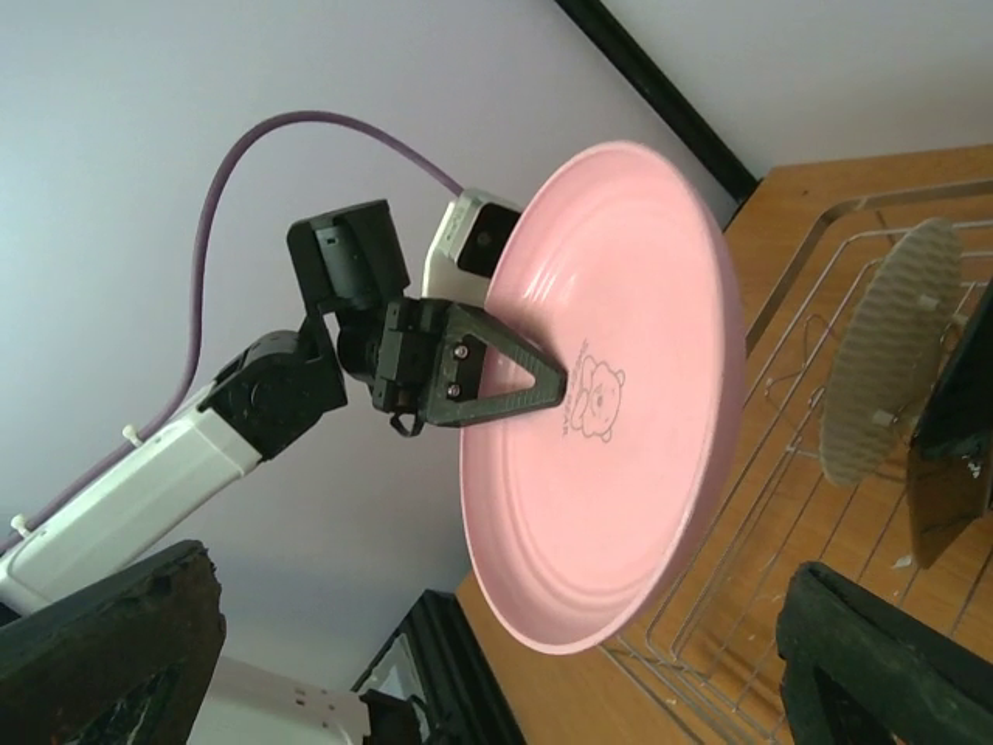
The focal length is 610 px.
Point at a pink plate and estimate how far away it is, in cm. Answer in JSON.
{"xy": [591, 495], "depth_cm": 25.4}
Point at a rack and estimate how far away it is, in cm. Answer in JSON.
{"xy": [698, 652], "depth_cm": 48.5}
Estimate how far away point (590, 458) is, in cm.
26.0
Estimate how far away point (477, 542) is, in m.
0.297
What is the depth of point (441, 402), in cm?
32.5
